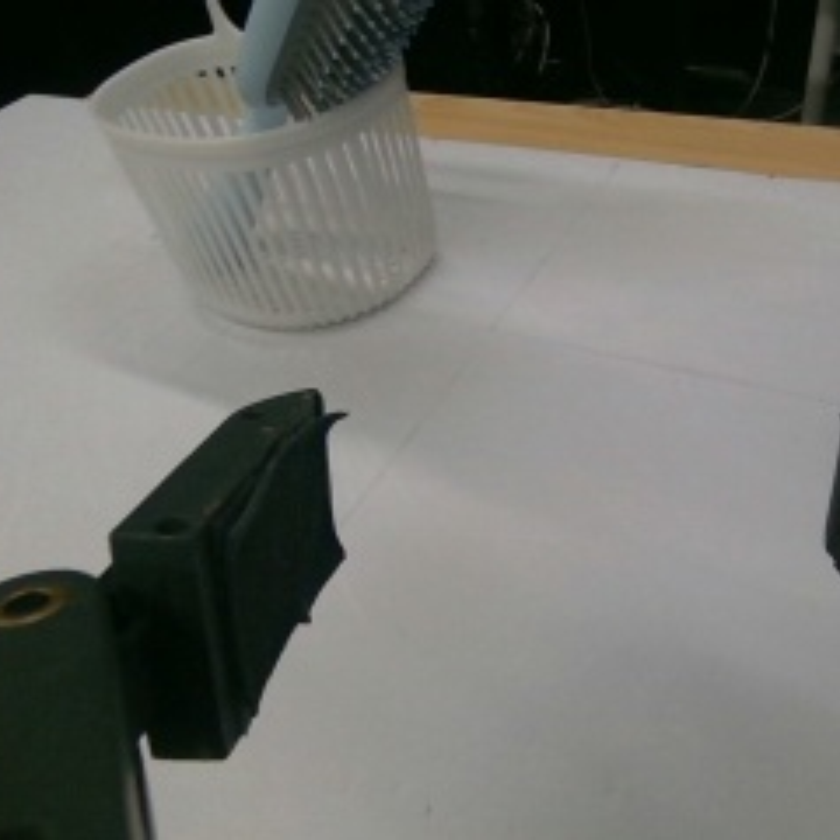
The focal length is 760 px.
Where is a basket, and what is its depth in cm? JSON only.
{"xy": [292, 208], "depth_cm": 29.0}
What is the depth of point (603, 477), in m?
0.259
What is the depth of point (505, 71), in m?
1.889
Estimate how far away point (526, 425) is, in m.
0.281
